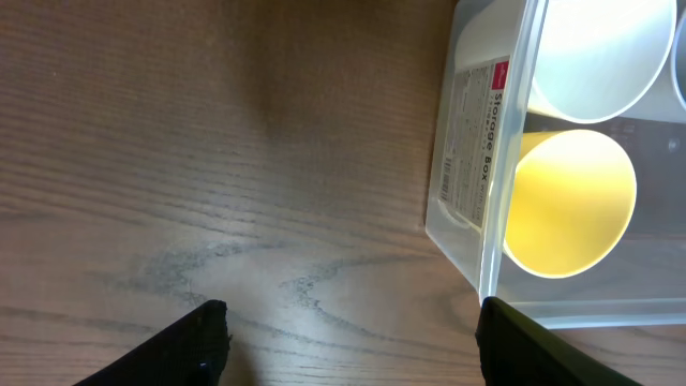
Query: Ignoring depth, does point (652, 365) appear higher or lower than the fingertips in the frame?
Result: lower
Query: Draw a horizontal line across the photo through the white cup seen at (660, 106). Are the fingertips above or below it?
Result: below
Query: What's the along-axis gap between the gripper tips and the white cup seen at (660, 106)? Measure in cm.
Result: about 20.1 centimetres
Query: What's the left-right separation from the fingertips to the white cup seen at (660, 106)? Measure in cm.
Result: right 24.6 centimetres
